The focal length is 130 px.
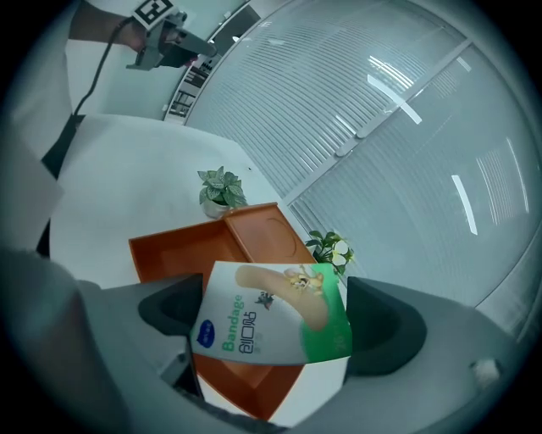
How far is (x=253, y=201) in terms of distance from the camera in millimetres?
392

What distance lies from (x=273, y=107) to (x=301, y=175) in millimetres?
347

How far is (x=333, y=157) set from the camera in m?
0.386

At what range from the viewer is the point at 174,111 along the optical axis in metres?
1.085

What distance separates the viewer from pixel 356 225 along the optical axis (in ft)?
1.311

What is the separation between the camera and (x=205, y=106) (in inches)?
27.06

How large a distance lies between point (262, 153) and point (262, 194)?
21.7cm

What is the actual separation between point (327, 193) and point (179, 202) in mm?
443

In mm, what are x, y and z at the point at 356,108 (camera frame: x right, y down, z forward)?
(305, -384, 328)

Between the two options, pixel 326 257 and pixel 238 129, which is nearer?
pixel 326 257

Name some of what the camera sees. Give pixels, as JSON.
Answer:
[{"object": "tray", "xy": [190, 253]}]

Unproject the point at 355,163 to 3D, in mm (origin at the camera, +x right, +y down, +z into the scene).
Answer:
(281, -175, 371)

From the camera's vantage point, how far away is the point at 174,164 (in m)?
0.265

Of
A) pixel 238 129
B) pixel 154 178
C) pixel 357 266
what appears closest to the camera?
pixel 154 178

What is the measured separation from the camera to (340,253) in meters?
0.235

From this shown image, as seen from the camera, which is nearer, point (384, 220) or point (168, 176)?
point (168, 176)

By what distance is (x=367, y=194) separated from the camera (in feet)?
1.209

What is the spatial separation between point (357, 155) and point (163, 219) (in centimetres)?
55.2
